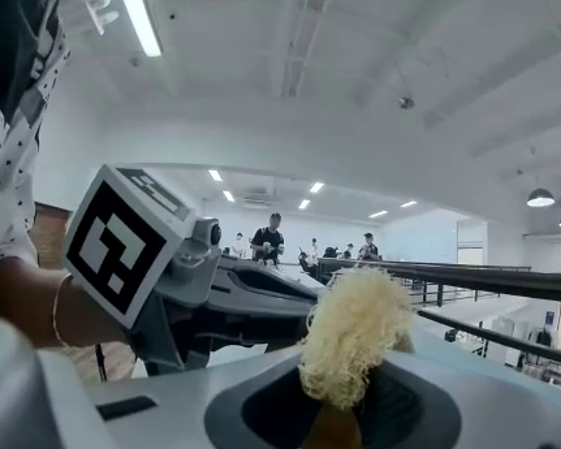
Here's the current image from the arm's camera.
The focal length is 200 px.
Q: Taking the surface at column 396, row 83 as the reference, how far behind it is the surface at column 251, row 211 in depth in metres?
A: 3.69 m.
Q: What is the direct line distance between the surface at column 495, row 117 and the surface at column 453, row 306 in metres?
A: 4.00 m.
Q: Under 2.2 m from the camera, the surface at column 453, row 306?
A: No.
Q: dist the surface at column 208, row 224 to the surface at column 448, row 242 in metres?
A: 6.06 m.
